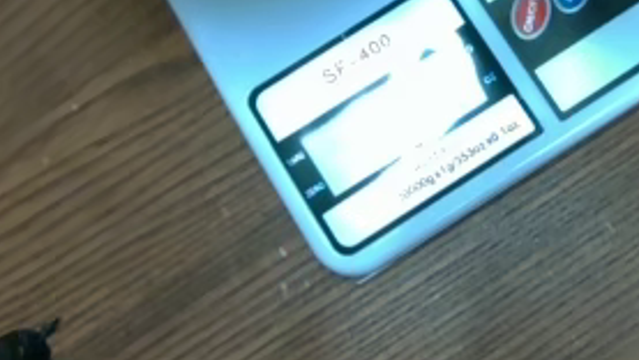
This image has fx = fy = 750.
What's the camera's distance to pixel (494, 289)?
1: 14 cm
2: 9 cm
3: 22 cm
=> 3
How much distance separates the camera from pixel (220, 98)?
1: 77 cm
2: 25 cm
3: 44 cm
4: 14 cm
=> 2
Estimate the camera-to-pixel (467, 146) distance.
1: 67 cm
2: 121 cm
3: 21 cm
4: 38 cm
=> 3
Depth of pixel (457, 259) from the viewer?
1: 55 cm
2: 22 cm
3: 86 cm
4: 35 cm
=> 2
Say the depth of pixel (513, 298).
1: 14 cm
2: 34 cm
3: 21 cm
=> 3
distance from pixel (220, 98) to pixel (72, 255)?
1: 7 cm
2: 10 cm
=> 1
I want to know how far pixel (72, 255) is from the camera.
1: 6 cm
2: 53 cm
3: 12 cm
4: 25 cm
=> 4
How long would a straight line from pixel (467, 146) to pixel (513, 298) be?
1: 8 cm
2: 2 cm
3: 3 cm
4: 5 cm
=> 4
